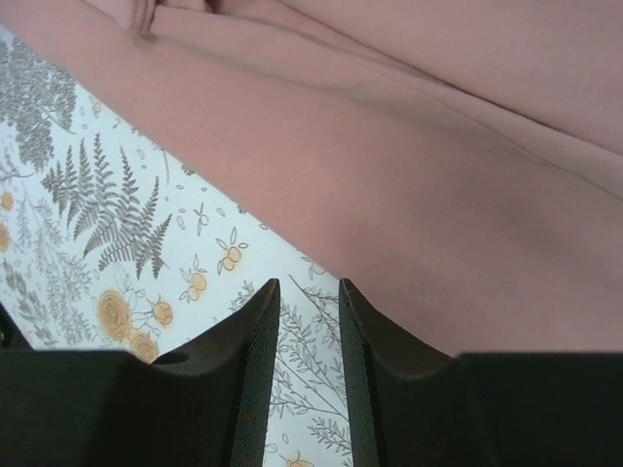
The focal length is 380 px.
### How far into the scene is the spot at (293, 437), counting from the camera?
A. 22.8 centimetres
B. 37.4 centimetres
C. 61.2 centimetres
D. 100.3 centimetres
A. 22.8 centimetres

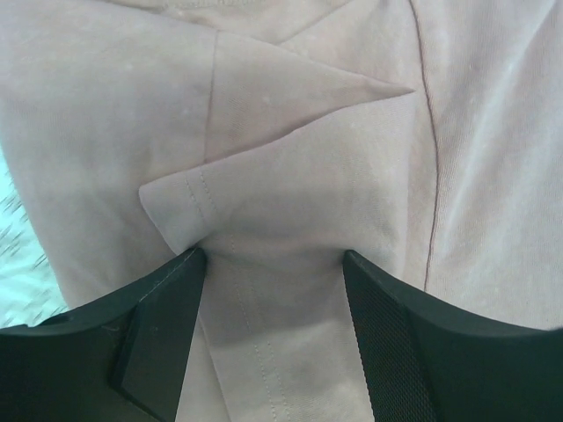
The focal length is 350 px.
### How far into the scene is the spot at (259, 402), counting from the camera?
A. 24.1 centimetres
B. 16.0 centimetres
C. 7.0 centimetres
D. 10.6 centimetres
B. 16.0 centimetres

